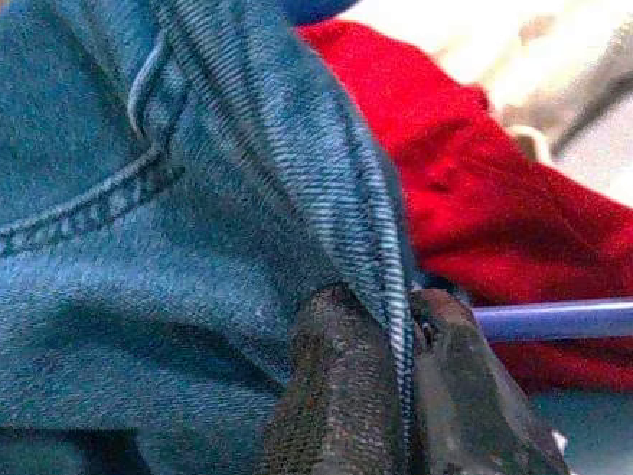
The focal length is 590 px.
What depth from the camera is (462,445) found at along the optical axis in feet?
0.19

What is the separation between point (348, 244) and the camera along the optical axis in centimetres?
7.6

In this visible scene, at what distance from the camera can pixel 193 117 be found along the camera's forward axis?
10.0 centimetres

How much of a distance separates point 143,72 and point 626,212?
0.615 feet

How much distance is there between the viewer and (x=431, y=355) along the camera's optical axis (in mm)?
69

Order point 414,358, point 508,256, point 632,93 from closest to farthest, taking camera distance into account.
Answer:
point 414,358 → point 508,256 → point 632,93

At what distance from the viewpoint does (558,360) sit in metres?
0.19

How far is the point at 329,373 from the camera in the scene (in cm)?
6.5

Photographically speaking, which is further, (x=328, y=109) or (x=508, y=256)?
(x=508, y=256)

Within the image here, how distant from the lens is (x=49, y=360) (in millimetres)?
121

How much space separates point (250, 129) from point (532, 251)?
154 mm

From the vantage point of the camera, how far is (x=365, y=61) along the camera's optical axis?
0.30 metres

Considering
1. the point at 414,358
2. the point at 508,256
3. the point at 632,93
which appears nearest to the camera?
the point at 414,358

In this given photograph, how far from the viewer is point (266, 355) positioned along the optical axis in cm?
11.0

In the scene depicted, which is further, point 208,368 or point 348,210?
point 208,368

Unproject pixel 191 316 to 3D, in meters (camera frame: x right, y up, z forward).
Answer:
(-0.024, -0.015, 0.111)

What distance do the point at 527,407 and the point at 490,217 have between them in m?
0.16

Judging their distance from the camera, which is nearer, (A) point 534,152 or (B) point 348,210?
(B) point 348,210

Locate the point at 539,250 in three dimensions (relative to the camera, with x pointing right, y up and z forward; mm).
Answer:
(81, -5, 210)

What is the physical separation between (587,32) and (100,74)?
225 millimetres

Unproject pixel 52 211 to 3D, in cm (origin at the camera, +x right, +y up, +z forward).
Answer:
(-5.6, 0.5, 12.7)

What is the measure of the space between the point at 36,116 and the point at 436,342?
10.2 cm
